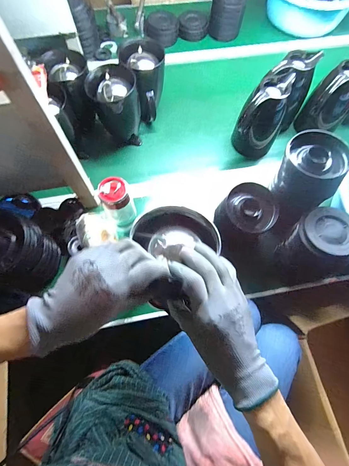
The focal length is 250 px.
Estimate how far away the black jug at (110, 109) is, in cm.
71.9
